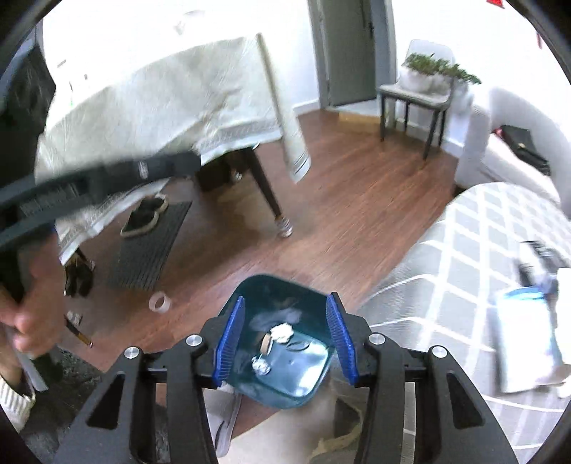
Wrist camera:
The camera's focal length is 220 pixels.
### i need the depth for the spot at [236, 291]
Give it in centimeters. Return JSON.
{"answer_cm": 42.5}

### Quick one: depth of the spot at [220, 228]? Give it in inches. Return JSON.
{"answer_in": 38.5}

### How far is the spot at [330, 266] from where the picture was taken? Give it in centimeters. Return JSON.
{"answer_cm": 76.4}

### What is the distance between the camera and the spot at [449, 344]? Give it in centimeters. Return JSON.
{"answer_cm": 9.5}

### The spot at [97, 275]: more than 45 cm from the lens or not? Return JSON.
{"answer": true}

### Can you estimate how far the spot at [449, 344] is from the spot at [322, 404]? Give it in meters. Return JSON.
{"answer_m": 0.527}

